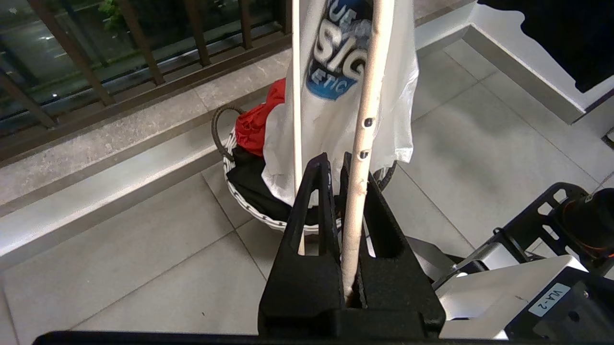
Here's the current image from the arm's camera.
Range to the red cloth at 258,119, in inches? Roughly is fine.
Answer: Approximately 29 in.
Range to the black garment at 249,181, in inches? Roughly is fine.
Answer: Approximately 27 in.
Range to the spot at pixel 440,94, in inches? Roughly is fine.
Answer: Approximately 50 in.
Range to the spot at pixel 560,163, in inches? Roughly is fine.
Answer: Approximately 47 in.
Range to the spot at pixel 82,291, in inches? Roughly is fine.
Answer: Approximately 34 in.
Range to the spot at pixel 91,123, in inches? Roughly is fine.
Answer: Approximately 30 in.
